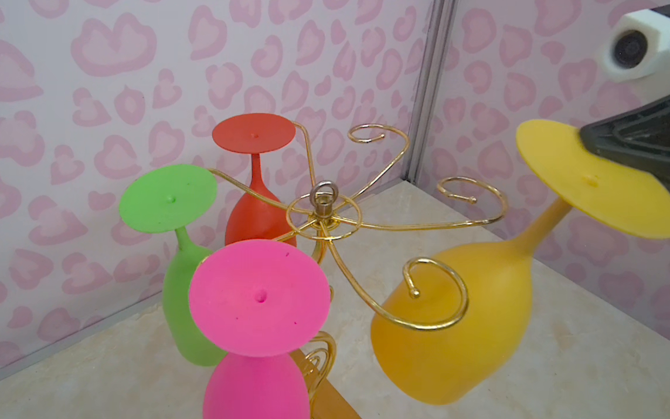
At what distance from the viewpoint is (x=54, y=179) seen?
1.532 ft

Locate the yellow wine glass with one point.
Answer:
(491, 316)

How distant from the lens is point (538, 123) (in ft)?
0.723

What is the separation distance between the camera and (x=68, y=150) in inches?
18.37

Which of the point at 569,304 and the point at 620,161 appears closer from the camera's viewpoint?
the point at 620,161

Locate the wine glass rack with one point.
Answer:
(323, 215)

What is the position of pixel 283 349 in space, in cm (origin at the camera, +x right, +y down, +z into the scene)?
(-2.6, 6.3, 18.4)

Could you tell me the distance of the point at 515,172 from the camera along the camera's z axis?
82.8 centimetres

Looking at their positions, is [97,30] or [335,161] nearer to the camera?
[97,30]

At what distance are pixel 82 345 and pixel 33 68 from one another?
37.2 cm

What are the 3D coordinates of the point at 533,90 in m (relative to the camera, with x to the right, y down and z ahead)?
(0.337, -0.192, 0.757)

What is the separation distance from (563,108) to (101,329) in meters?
0.831

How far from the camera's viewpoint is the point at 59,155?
461 millimetres

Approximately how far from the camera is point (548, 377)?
590mm

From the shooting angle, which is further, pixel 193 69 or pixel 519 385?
pixel 519 385

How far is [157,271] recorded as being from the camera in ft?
2.092

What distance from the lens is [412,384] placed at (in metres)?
0.271

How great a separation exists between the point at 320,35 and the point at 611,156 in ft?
1.733

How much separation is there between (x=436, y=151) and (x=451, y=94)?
123 mm
